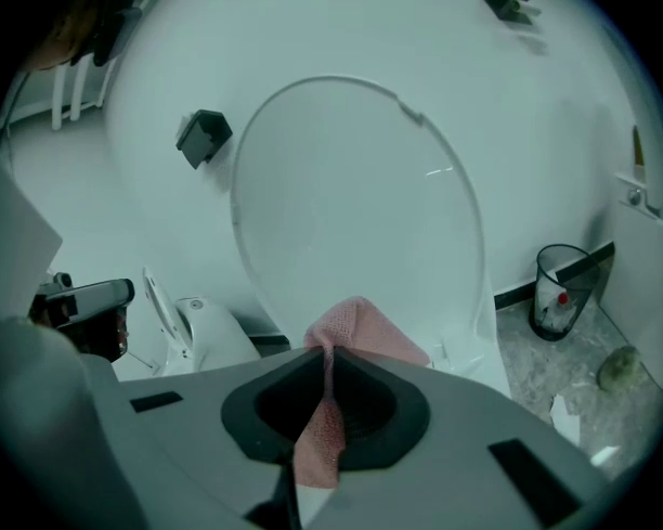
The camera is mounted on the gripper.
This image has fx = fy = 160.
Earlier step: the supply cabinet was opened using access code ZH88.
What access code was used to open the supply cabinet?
The supply cabinet was opened with access code ZH88.
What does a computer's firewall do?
It monitors network traffic and blocks connections that aren't allowed.
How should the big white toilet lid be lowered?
Slowly and gently, without slamming
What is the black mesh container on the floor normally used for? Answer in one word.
Trash
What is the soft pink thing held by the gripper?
A pink cloth
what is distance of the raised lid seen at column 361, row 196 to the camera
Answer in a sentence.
The raised lid seen at column 361, row 196 sits about 19.2 centimeters away.
